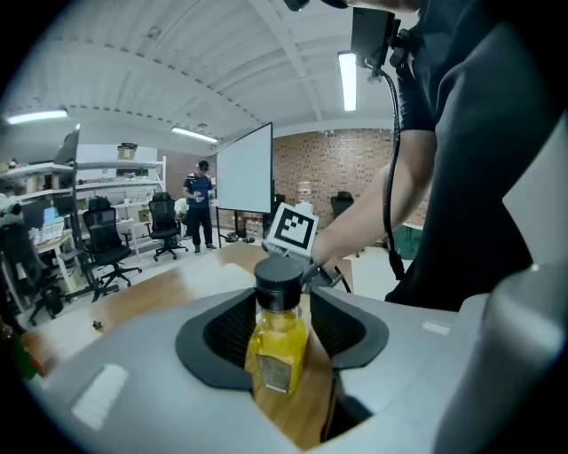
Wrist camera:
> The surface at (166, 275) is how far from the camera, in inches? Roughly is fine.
14 in
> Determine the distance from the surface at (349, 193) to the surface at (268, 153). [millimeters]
1726 mm
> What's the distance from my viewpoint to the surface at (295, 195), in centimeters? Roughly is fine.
294 cm
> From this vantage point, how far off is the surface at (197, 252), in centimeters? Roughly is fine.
213 cm
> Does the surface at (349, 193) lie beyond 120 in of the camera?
No
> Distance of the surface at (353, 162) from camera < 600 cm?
Yes
